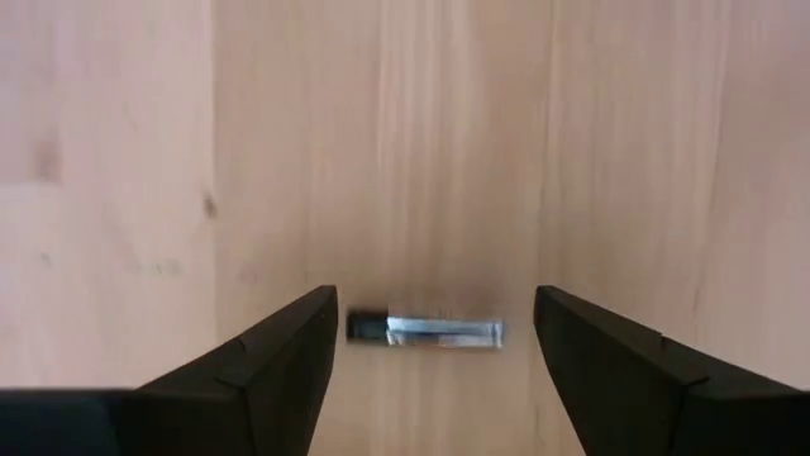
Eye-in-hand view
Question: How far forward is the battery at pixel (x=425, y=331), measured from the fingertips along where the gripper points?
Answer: About 0.006 m

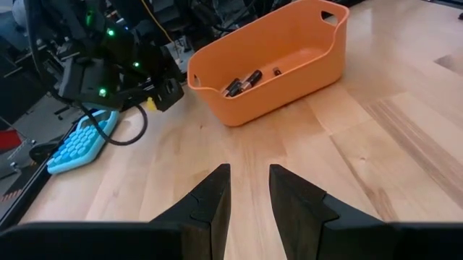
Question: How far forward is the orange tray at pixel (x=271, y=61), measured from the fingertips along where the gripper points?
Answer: About 0.314 m

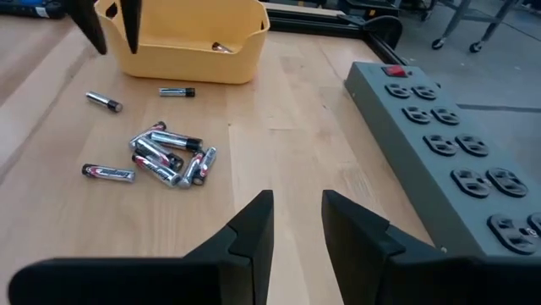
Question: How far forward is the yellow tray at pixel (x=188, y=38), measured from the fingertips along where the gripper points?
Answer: About 0.366 m

